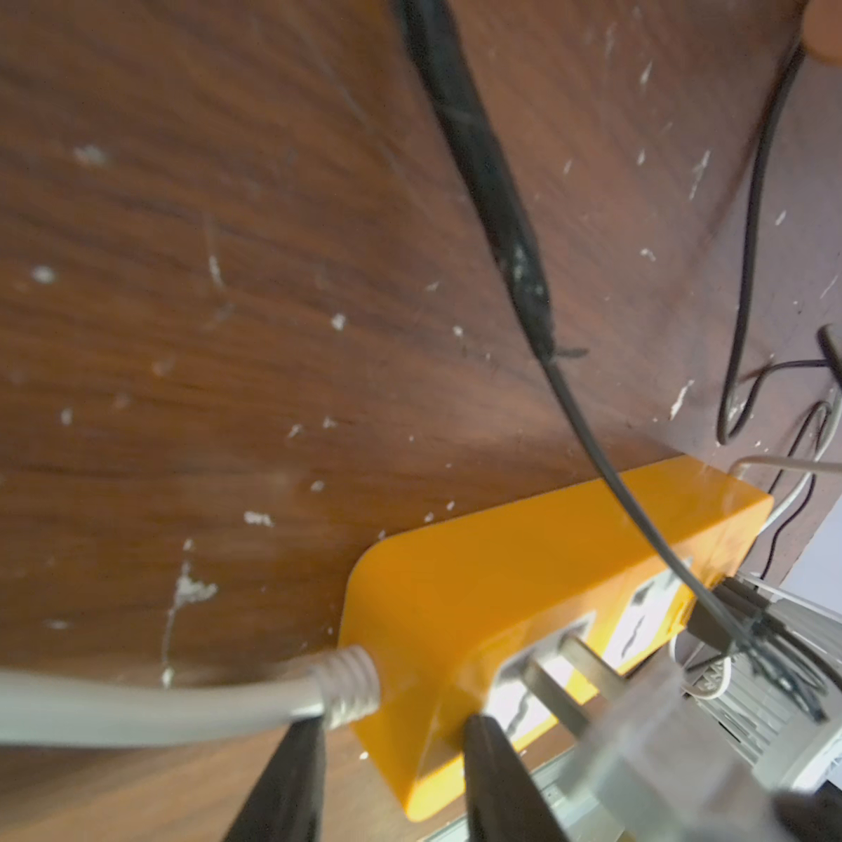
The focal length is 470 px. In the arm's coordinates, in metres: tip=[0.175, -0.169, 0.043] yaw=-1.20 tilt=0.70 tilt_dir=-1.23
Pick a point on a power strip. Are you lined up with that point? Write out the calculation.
Power strip: at (481, 584)
Where the gripper would land if lowered vertically: (388, 707)
Error right in the image ~ 0.022 m
Error up in the image ~ 0.019 m
Image right, in the arm's axes = (cos(yaw), sin(yaw)) = (cos(-1.20), sin(-1.20)) = (0.362, -0.932)
Image up, in the arm's axes = (-sin(yaw), cos(yaw)) = (0.932, 0.362)
Move = error right * image right + error up * image up = 0.022 * (0.362, -0.932) + 0.019 * (0.932, 0.362) = (0.026, -0.014) m
Target = tip + move = (0.175, -0.169) + (0.026, -0.014) = (0.201, -0.183) m
Distance to move = sqrt(0.026**2 + (-0.014)**2) = 0.030 m
Lined up (within 0.02 m)? 0.030 >= 0.02, so no
